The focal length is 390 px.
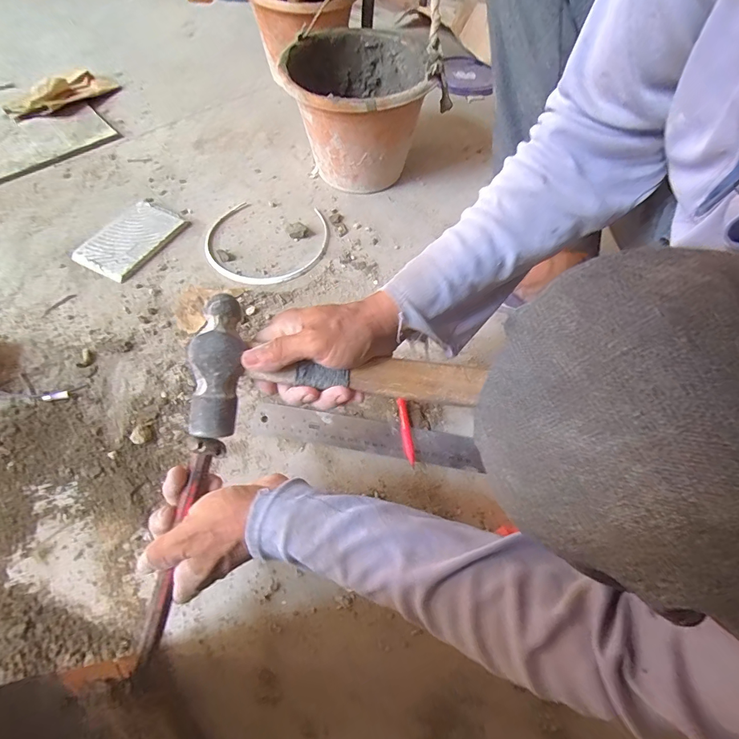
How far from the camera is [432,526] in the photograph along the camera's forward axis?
0.270 metres

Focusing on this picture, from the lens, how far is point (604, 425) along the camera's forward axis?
0.357 feet

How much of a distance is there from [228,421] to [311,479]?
17.0cm

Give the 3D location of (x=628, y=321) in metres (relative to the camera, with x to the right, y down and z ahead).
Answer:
(0.070, -0.013, 0.105)

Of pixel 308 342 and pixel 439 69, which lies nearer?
pixel 308 342

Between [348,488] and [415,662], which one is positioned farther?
[348,488]

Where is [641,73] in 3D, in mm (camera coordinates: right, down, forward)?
(167, -182, 239)

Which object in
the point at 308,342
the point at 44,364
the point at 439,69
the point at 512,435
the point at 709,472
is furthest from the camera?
the point at 439,69

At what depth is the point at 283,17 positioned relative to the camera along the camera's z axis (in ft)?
2.379

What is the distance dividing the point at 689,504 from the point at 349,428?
1.256ft

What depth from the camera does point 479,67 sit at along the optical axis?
91.7 centimetres

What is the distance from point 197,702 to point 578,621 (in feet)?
1.085

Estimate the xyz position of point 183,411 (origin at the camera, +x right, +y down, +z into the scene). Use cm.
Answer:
(-22.5, 5.1, 47.2)

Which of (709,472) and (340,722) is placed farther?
(340,722)

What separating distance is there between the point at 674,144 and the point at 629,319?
0.743ft

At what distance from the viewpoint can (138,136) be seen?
0.741 m

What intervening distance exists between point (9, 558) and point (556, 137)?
2.032ft

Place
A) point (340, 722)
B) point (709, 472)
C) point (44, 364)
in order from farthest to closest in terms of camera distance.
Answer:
point (44, 364) > point (340, 722) > point (709, 472)

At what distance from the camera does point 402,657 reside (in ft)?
1.191

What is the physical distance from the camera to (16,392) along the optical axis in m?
0.470

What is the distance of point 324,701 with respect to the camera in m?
0.346

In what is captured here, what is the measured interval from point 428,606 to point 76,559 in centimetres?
36.7

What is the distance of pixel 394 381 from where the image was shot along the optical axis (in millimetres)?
336
